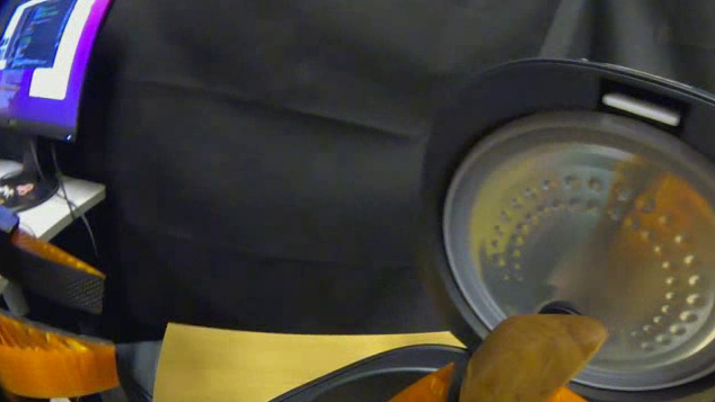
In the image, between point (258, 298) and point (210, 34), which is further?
point (258, 298)

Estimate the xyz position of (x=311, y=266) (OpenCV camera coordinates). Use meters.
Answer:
(-0.139, 0.207, 1.026)

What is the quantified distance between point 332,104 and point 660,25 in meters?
0.807

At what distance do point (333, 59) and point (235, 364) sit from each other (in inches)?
29.61

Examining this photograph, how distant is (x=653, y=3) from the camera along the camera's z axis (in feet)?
1.600

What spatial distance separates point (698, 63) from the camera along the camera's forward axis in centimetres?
42.2

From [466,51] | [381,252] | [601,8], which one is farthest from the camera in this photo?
[381,252]

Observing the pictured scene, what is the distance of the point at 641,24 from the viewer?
528 millimetres

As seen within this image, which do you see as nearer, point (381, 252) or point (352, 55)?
point (352, 55)

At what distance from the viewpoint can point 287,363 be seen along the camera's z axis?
0.466 meters

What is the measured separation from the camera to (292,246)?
39.41 inches

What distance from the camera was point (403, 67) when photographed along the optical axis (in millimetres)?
881

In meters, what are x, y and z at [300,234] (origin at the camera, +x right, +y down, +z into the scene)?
(-0.162, 0.103, 0.996)

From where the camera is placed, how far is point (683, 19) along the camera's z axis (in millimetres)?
430

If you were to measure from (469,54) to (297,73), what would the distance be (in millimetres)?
472

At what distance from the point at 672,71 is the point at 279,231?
104.1 centimetres

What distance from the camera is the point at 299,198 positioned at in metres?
0.958
